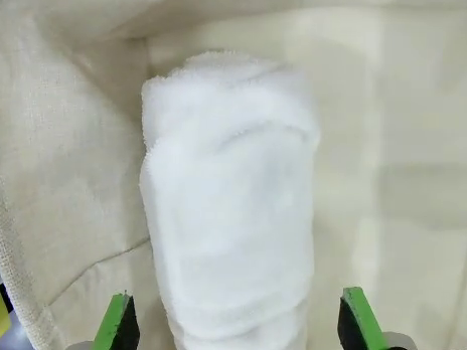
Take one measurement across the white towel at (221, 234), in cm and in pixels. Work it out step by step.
Physical size: about 7.7 cm
Opposite edges: (151, 234), (311, 236)
Apparent size = sqrt((311 - 151)^2 + (236 - 234)^2) = 160 px
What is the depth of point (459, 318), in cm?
21.7
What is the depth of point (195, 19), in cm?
18.8
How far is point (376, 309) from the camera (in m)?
0.24
